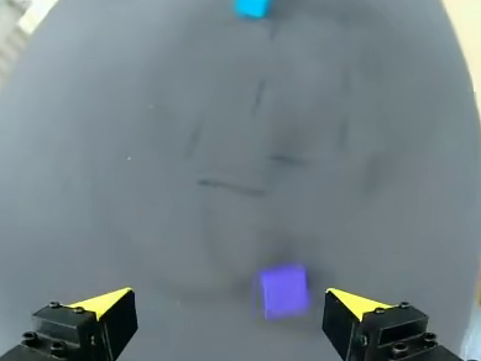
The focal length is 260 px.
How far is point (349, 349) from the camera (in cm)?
7.5
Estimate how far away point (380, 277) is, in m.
0.196
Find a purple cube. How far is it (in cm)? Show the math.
Pixel: (283, 291)
Edge pixels: (261, 295), (308, 288)
Apparent size = √((308 − 261)² + (295 − 288)²) = 48 px
Real size ≈ 3.2 cm
Depth = focal length × real size / apparent size = 260 × 3.2 / 48 = 17.3 cm
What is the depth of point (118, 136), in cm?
21.9
